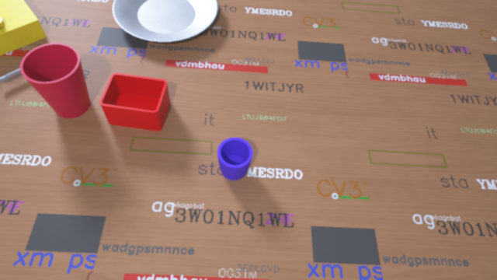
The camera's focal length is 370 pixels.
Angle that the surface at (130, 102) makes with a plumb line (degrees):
90°
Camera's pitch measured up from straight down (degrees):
33°
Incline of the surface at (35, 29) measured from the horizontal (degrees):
90°
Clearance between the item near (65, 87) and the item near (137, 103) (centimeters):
3.0 centimeters
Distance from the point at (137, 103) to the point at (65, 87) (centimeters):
11.2 centimeters
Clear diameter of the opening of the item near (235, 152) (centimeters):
4.0 centimeters
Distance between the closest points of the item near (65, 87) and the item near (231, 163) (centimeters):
21.8 centimeters
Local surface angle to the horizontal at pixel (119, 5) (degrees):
27°
